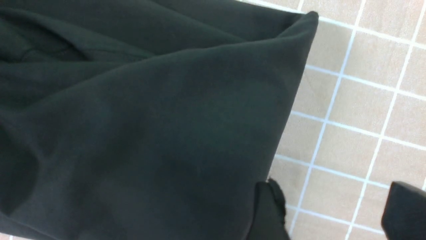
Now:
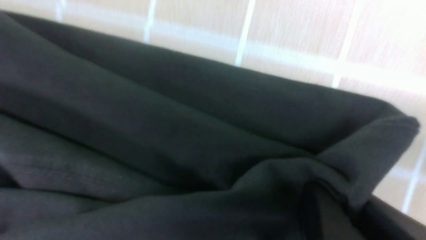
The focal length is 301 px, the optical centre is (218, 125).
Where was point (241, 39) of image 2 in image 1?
out of view
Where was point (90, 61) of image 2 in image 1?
out of view
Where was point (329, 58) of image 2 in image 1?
out of view
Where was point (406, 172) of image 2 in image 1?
[351, 23]
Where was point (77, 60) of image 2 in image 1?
out of view
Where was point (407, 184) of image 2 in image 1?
[352, 31]
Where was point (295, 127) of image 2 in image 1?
out of view
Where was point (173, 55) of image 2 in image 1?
out of view
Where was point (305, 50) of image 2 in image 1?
out of view
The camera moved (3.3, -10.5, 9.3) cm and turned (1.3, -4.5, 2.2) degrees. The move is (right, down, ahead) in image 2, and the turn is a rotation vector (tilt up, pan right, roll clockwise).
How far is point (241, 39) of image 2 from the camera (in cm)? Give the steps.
Same point in image 1: out of view, so can't triangulate
Estimated depth ≈ 15.3 cm
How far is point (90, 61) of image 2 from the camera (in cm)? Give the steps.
Same point in image 1: out of view, so can't triangulate
Estimated depth ≈ 16.1 cm
